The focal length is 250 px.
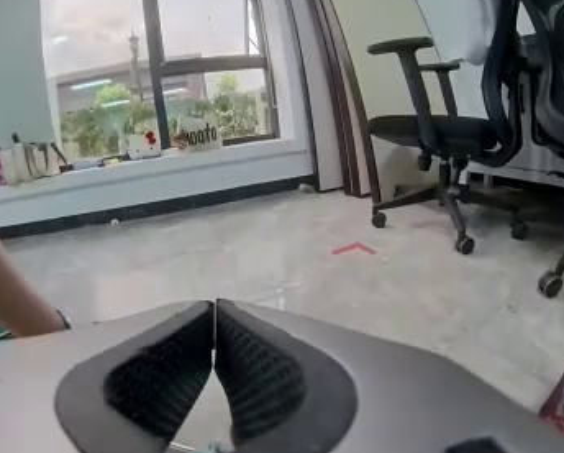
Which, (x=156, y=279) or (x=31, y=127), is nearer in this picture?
(x=156, y=279)

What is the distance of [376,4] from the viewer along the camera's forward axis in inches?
52.31

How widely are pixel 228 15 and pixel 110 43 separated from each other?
1.094 m

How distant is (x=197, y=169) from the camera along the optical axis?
1645mm

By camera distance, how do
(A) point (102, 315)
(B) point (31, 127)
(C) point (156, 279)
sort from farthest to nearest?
(B) point (31, 127) → (C) point (156, 279) → (A) point (102, 315)

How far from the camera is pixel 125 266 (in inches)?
35.86

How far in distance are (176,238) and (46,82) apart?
1.744 m

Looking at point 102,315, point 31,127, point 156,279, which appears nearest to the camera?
point 102,315

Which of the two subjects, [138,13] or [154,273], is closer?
[154,273]

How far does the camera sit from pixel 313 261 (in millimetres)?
885

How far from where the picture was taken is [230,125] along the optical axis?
197.9cm

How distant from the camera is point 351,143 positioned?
5.143ft

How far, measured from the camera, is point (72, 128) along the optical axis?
140.5 cm

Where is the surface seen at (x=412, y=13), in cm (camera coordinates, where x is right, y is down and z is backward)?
(111.1, -148.9, -143.7)

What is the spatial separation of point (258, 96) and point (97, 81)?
1.423 meters

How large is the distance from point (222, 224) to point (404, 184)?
108.3 cm

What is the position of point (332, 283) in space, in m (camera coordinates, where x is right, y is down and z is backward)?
(0.143, 0.160, -0.734)

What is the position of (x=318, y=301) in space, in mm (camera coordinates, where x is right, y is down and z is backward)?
(99, 194, -672)

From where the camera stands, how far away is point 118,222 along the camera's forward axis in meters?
1.479

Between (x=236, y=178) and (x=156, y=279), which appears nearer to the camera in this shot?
(x=156, y=279)

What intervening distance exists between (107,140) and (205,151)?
2.886 ft

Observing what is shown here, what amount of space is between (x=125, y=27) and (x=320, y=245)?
2201mm

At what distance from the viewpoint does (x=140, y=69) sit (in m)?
1.507
